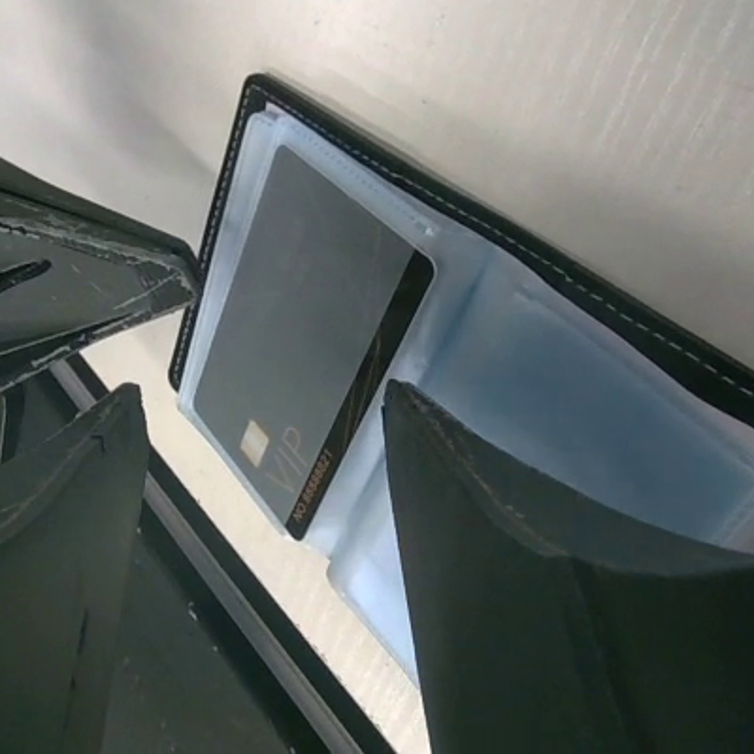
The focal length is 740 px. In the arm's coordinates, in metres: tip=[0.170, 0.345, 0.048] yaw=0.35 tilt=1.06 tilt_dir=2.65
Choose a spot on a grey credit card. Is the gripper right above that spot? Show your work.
Grey credit card: at (328, 291)
Where the gripper would land: (357, 375)
Error right in the image ≈ -0.009 m
Error up in the image ≈ 0.018 m
Image right, in the arm's axes = (cos(yaw), sin(yaw)) = (cos(0.35), sin(0.35)) = (0.939, 0.343)
Image up, in the arm's axes = (-sin(yaw), cos(yaw)) = (-0.343, 0.939)
Move = error right · image right + error up · image up = -0.009 · (0.939, 0.343) + 0.018 · (-0.343, 0.939) = (-0.015, 0.014) m
Target = tip + move = (0.170, 0.345) + (-0.015, 0.014) = (0.155, 0.359) m
Length of the move = √((-0.015)² + 0.014²) = 0.021 m
Lined up (within 0.02 m)? 0.021 ≥ 0.02, so no
